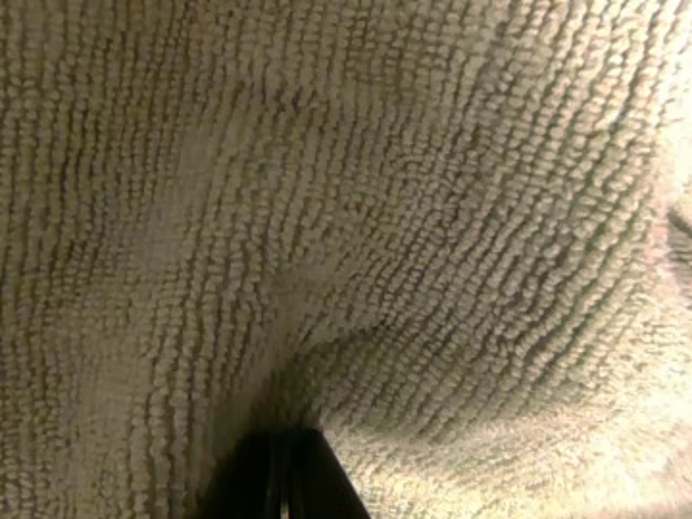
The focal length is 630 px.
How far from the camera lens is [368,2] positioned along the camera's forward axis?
91 mm

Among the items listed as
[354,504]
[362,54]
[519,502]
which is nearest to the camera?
[354,504]

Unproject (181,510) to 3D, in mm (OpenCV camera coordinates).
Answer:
(-23, 36, 87)

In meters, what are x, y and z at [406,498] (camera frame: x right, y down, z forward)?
(0.010, 0.039, 0.105)

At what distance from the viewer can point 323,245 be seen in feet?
0.303

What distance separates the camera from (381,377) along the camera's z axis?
10.0 centimetres

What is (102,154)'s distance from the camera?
0.082 metres

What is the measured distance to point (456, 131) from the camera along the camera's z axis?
0.312 feet

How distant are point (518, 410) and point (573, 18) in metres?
0.063

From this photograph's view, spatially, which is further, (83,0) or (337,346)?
(337,346)

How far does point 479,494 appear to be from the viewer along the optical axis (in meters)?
0.109

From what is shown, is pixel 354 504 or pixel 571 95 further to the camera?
pixel 571 95

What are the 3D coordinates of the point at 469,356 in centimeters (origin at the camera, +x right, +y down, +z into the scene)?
(1.9, 1.5, 10.3)

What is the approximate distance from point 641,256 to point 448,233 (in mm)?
34

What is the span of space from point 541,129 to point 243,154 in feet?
0.150

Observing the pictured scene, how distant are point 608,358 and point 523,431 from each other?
19 millimetres

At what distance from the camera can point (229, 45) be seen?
8.7 centimetres

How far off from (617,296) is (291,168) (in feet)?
0.193

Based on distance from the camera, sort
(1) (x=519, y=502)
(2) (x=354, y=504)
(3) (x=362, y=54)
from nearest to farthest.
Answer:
(2) (x=354, y=504), (3) (x=362, y=54), (1) (x=519, y=502)

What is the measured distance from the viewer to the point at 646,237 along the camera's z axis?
108 millimetres

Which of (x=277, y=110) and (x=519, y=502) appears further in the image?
(x=519, y=502)

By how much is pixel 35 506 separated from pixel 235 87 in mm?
66

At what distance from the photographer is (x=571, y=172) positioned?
10.1 centimetres
